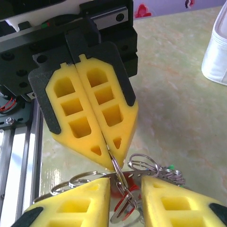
The aluminium rail at (12, 156) lies to the gripper's left.
Measured from the fingertips, the red tag at (128, 208) is 3.3 cm away.
Looking down the gripper's axis, the fingertips are behind the aluminium rail at (12, 156) by 18.2 cm.
